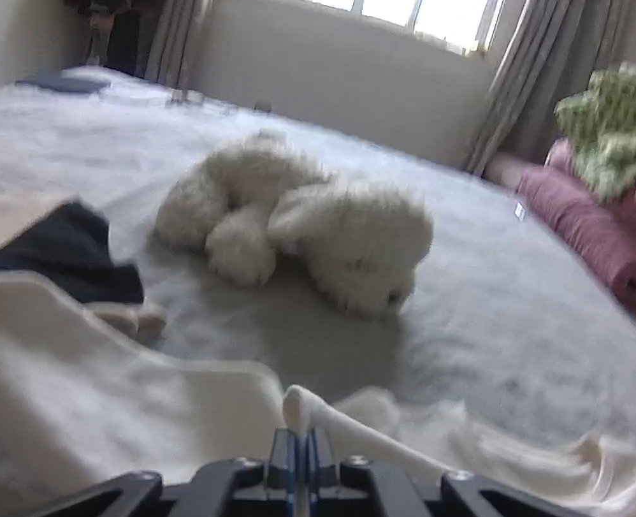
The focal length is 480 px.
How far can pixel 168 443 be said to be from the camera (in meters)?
0.216

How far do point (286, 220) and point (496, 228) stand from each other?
66.7cm

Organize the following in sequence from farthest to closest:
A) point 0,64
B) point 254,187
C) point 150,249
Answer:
1. point 0,64
2. point 254,187
3. point 150,249

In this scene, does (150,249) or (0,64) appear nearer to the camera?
(150,249)

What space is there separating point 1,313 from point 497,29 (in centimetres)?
247.9

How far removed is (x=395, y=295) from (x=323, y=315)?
0.264 feet

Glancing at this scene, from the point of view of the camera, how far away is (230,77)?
2287 millimetres

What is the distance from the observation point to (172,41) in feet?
6.935

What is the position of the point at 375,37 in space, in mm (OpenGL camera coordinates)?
(286, 1101, -2179)

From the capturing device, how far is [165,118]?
1014mm

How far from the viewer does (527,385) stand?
1.339 feet

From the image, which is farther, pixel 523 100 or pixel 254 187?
pixel 523 100

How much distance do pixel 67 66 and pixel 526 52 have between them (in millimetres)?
2234

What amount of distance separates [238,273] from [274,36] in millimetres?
2124

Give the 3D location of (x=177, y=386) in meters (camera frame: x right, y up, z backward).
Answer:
(-0.077, -0.069, -0.246)

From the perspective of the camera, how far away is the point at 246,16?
217.7cm

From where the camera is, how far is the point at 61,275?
27.7 cm

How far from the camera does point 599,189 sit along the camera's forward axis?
867mm

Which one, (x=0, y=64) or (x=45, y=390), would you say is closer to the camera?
(x=45, y=390)

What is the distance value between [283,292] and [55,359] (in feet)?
0.791

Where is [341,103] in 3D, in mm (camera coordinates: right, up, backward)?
(122, 777, -2299)

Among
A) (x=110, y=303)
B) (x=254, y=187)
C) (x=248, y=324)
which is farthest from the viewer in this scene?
(x=254, y=187)

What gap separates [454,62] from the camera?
2.177m
